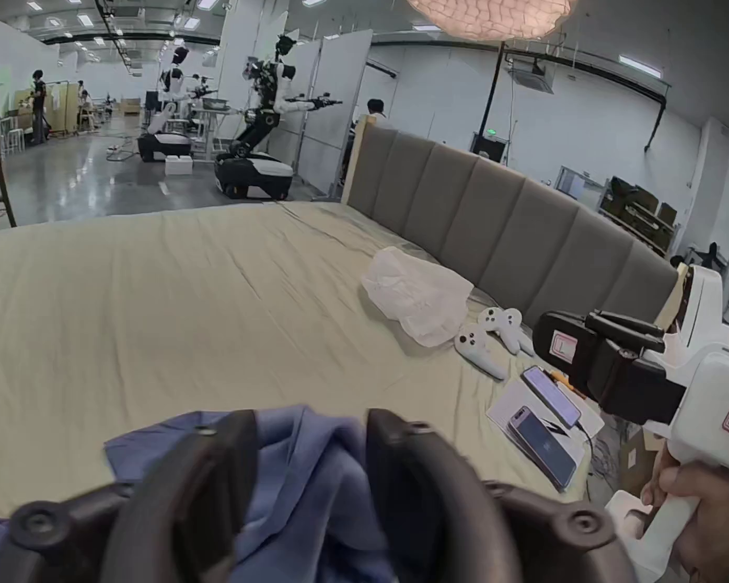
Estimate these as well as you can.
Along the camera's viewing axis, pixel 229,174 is 219.3 centimeters out.
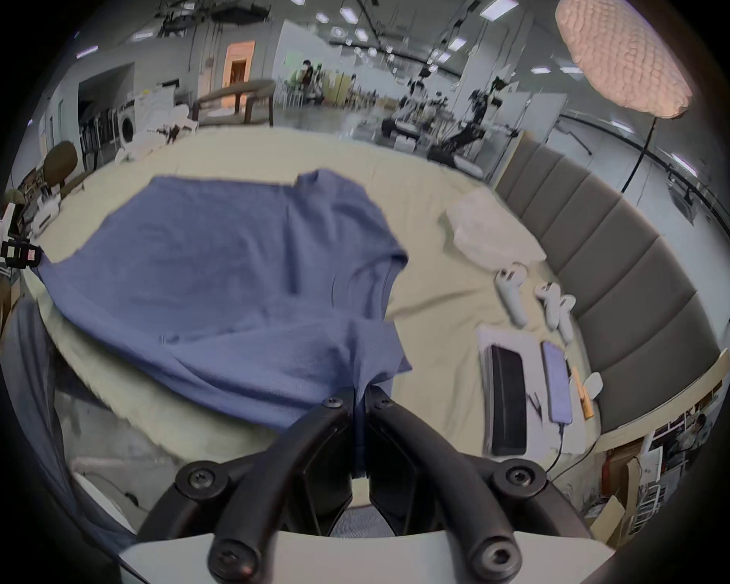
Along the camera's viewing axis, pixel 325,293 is 28.3 centimeters out.
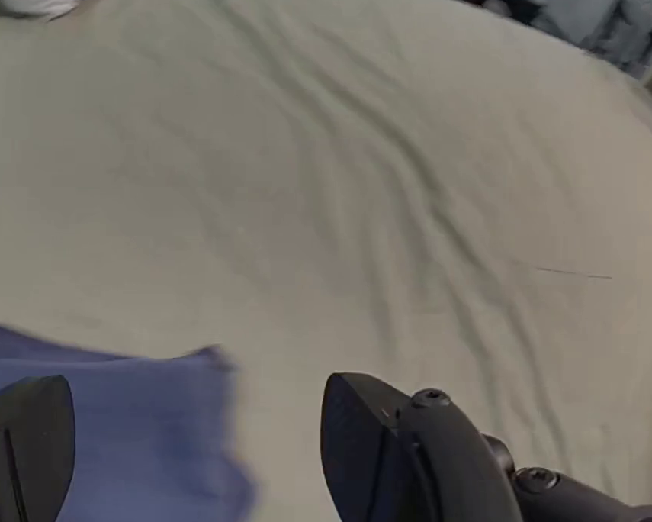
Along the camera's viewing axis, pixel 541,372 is 40.1 centimeters out.
